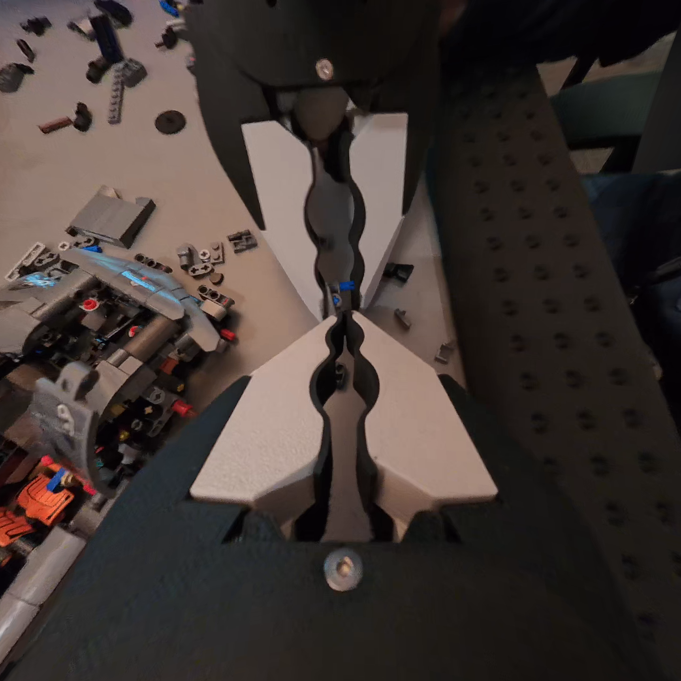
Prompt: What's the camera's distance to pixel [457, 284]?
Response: About 198mm.

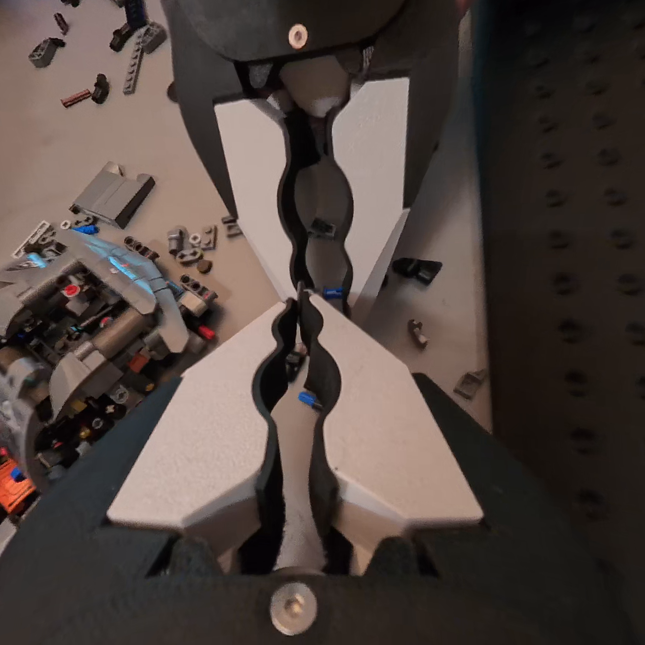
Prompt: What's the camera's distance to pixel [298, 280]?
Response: About 166mm.

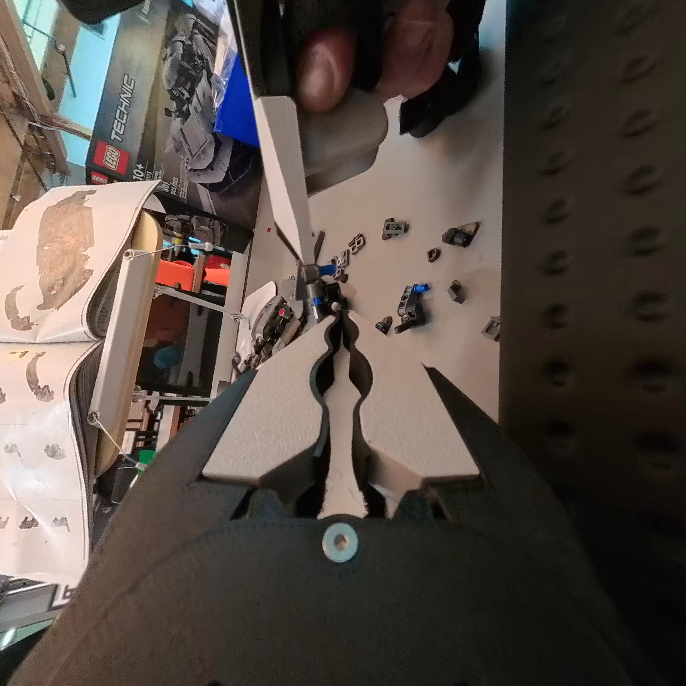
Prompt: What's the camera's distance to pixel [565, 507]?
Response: About 98mm.

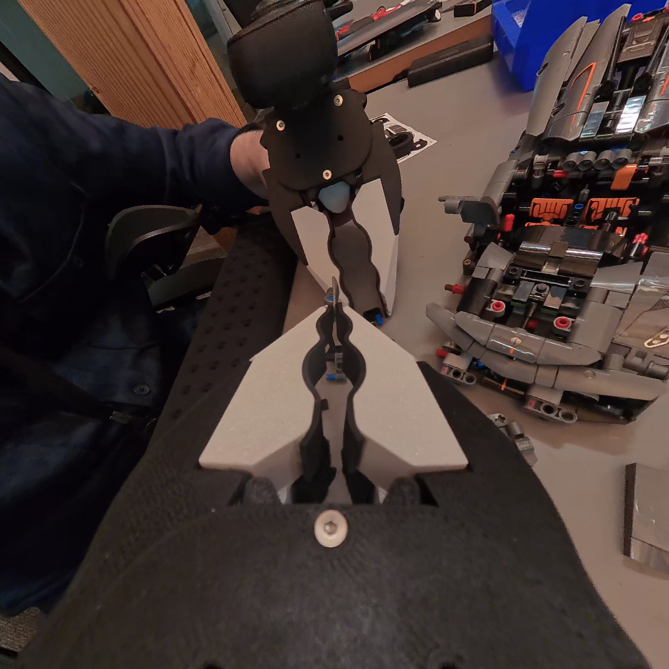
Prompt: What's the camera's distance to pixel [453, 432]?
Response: About 71mm.

